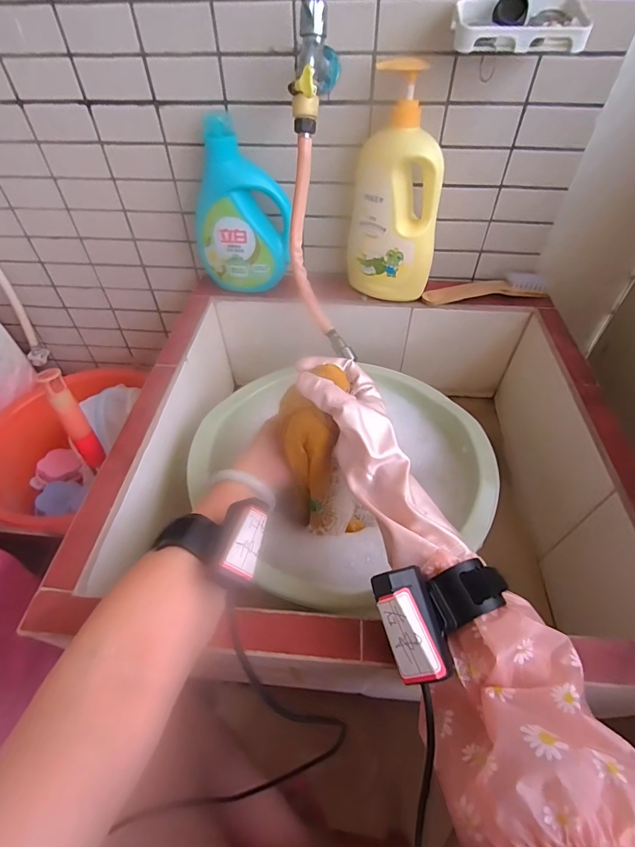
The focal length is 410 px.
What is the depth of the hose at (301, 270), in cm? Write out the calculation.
Opposite edges: (299, 134), (343, 358)
Real size parallel to the image plane: about 28.7 cm
Apparent size = sqrt((343 - 299)^2 + (358 - 134)^2) = 228 px
Distance from the camera = focal length * real size / apparent size = 410 * 28.7 / 228 = 51.6 cm
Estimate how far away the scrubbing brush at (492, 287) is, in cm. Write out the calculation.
Opposite edges: (423, 293), (544, 283)
Real size parallel to the image plane: about 19.3 cm
Apparent size = sqrt((544 - 423)^2 + (293 - 283)^2) = 121 px
Distance from the camera = focal length * real size / apparent size = 410 * 19.3 / 121 = 65.4 cm
